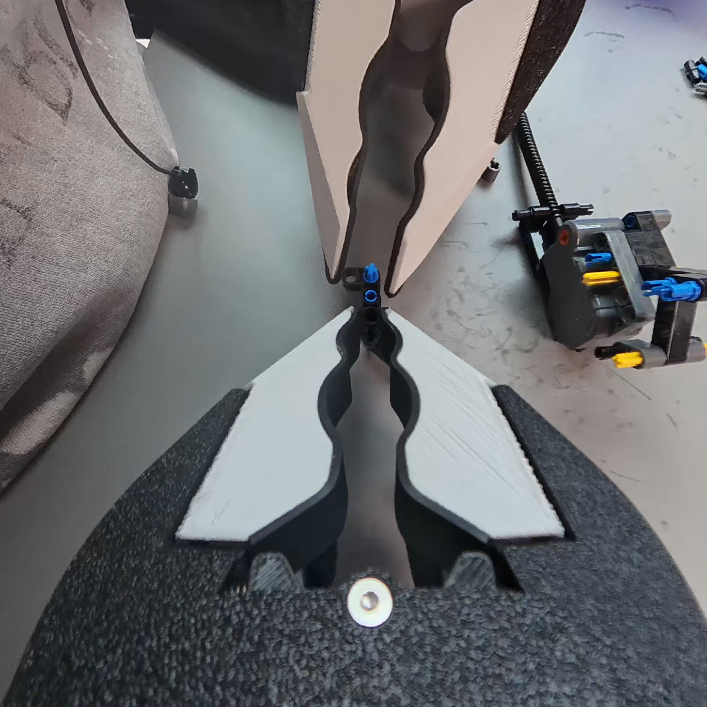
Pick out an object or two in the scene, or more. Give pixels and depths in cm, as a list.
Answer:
- beam (369, 328): 14.8 cm
- blue pin (370, 273): 15.0 cm

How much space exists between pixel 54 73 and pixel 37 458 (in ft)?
0.466

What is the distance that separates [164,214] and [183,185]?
17 millimetres

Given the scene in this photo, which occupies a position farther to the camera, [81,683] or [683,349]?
[683,349]

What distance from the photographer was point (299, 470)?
7.5cm

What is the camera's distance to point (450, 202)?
14.0 cm

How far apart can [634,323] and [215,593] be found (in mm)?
155

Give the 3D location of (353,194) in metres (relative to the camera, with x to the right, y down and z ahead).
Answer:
(0.001, -0.060, 0.146)

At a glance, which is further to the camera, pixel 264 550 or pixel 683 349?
pixel 683 349

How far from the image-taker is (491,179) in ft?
0.654

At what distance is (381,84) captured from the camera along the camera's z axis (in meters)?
0.217

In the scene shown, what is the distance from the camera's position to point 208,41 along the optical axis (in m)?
0.210

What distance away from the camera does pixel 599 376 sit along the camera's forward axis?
169 millimetres

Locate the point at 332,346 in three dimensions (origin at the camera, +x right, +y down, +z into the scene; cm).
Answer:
(-0.6, -0.2, 11.1)

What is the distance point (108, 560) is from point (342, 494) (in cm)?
4.0

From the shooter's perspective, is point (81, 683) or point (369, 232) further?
point (369, 232)

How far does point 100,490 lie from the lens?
0.149m

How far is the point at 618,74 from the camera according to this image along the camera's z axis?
0.231 meters
